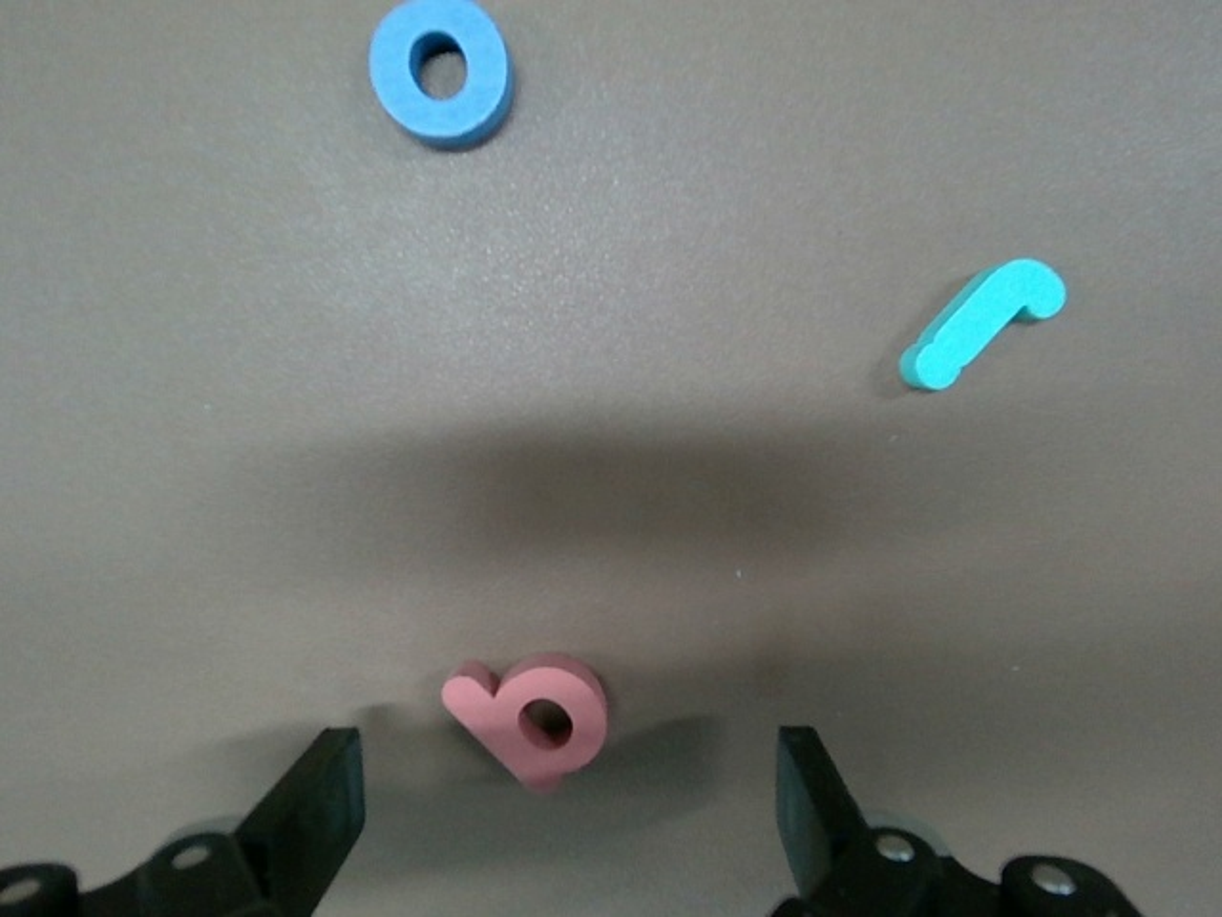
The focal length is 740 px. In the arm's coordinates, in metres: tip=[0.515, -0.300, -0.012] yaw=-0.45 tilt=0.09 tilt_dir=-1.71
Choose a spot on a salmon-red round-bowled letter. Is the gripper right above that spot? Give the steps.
Salmon-red round-bowled letter: pixel (529, 719)
Spot straight below the gripper: (570, 746)
Gap right in the image ~ -0.009 m
Gap up in the image ~ 0.009 m
Image right, in the arm's axes = (cos(yaw), sin(yaw)) = (cos(-0.45), sin(-0.45)) = (0.900, -0.435)
Image up, in the arm's axes = (-sin(yaw), cos(yaw)) = (0.435, 0.900)
Move = gap right * image right + gap up * image up = -0.009 * (0.900, -0.435) + 0.009 * (0.435, 0.900) = (-0.004, 0.012) m
New position = tip + move = (0.515, -0.300) + (-0.004, 0.012) = (0.511, -0.288) m
Distance to move = sqrt((-0.004)**2 + 0.012**2) = 0.013 m
Lined up (within 0.02 m)? 0.013 < 0.02, so yes
